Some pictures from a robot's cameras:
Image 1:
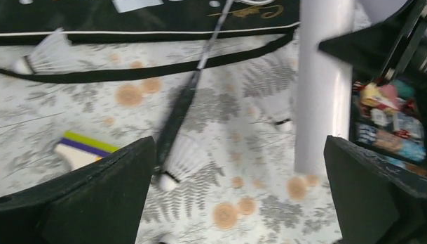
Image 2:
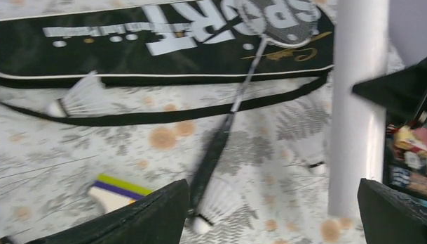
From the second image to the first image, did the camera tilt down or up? down
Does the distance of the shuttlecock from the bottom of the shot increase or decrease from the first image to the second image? decrease
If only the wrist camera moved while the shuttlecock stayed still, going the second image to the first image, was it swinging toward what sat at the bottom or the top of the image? the bottom
